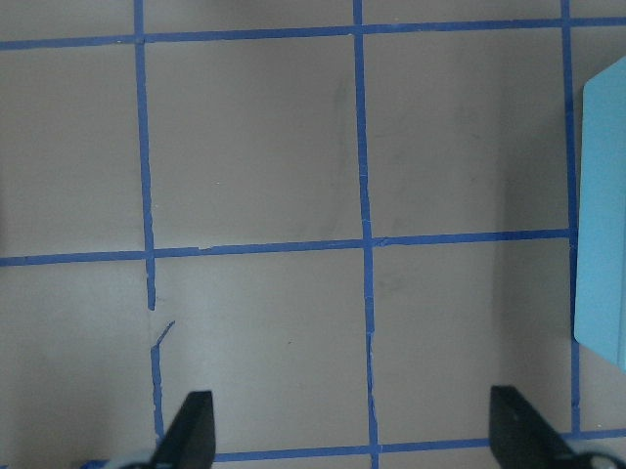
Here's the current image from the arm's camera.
| the spot at pixel 493,350 z-depth | 20.7 inches |
| distance from camera to the spot at pixel 363,200 | 20.3 inches |
| camera depth of the spot at pixel 19,303 | 20.2 inches |
| est. distance the spot at pixel 328,310 to the spot at pixel 493,350 | 7.8 inches |
| depth reading for the spot at pixel 107,309 | 20.3 inches |
| straight-line distance the spot at pixel 223,176 to the spot at pixel 19,303 | 10.7 inches |
| line length the spot at pixel 363,200 to the spot at pixel 107,309 | 12.4 inches |
| depth at the spot at pixel 223,176 | 20.1 inches |
